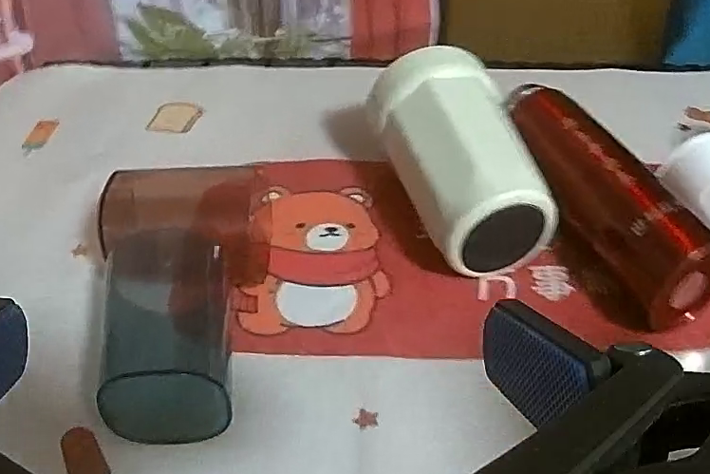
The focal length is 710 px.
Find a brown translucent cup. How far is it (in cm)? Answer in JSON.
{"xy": [185, 215], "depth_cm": 38.4}
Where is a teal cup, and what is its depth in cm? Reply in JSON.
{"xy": [165, 349], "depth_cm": 30.7}
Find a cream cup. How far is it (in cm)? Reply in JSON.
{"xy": [459, 163], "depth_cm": 38.9}
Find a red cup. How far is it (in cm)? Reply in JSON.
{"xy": [618, 204], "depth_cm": 37.1}
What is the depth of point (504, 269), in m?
0.403
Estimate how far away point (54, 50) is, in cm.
86.3
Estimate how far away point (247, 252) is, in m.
0.390
